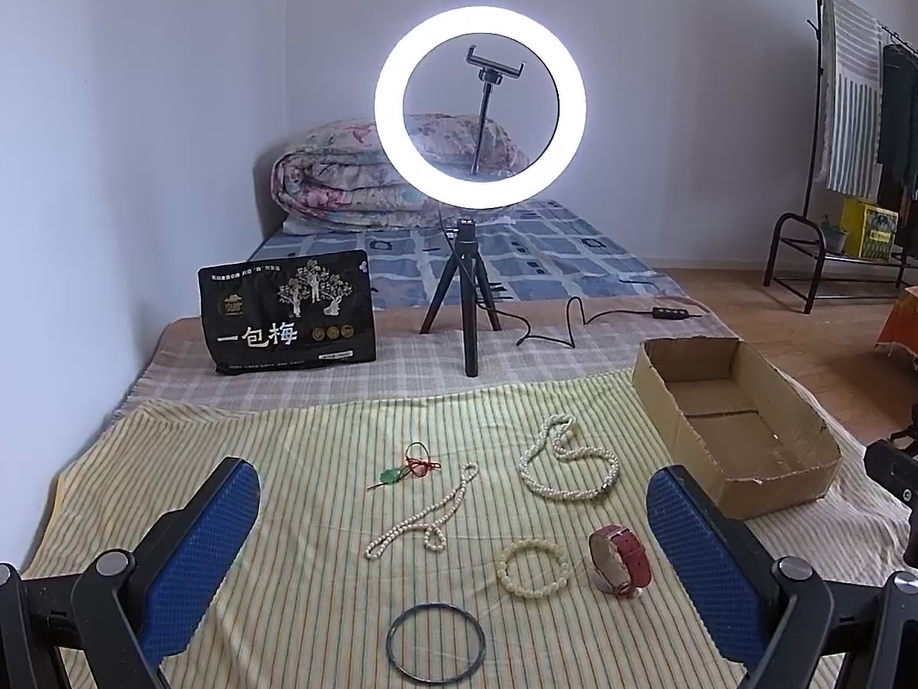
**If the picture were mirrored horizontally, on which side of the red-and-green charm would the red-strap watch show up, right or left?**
Left

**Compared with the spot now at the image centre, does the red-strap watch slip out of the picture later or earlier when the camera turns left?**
Earlier

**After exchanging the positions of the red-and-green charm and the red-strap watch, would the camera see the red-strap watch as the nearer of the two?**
No

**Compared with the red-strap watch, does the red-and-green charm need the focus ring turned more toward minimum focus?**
No

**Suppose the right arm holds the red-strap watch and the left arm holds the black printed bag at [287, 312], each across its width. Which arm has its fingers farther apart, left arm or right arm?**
Left arm

